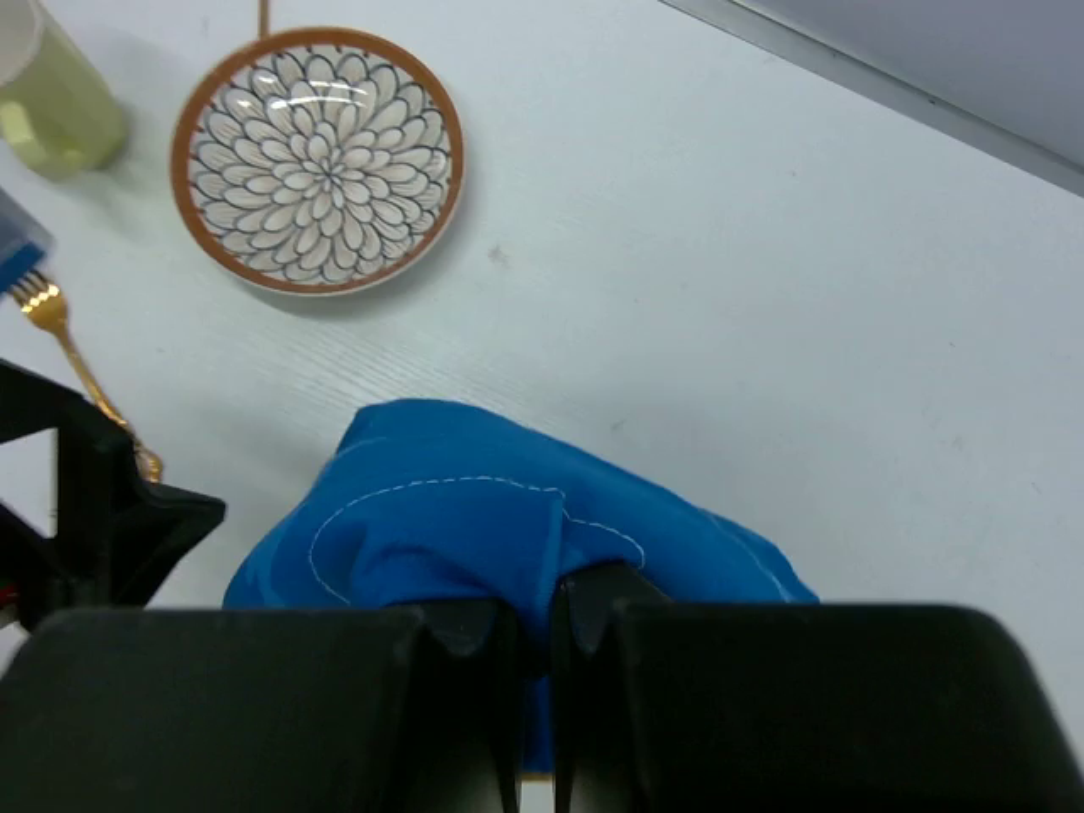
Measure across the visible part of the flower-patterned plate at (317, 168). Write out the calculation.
Real size ~ 20.3 cm
Edges: (171, 160), (463, 160)
Size in pixels = 463 - 171 = 292 px
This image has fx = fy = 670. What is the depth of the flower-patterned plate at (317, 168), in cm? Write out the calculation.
Distance from the camera = focal length * real size / size in pixels = 670 * 20.3 / 292 = 46.6 cm
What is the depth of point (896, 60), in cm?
54.3
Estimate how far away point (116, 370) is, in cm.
46.7
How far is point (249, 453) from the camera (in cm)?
46.3
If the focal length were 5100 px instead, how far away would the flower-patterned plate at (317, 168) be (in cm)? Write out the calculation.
Distance from the camera = focal length * real size / size in pixels = 5100 * 20.3 / 292 = 354.6 cm
